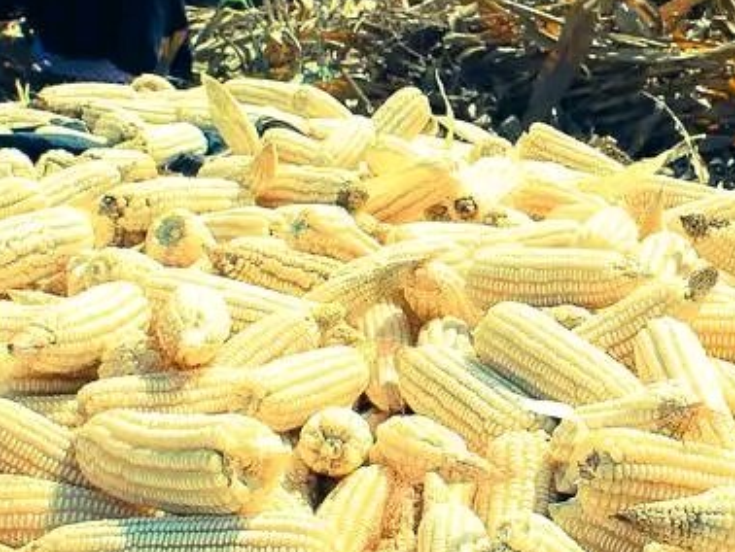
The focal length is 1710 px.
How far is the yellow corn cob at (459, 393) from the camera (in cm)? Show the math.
Edge pixels: (401, 348), (540, 432)
True span ≈ 30.5 cm
Span in pixels = √((540 − 401)² + (432 − 348)²) = 162 px
Depth = focal length × true span ÷ span in pixels = 1710 × 30.5 ÷ 162 = 321.9 cm
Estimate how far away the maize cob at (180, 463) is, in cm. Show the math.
Edge pixels: (73, 455), (290, 463)
True span ≈ 36.5 cm
Span in pixels = √((290 − 73)² + (463 − 455)²) = 217 px
Depth = focal length × true span ÷ span in pixels = 1710 × 36.5 ÷ 217 = 287.6 cm
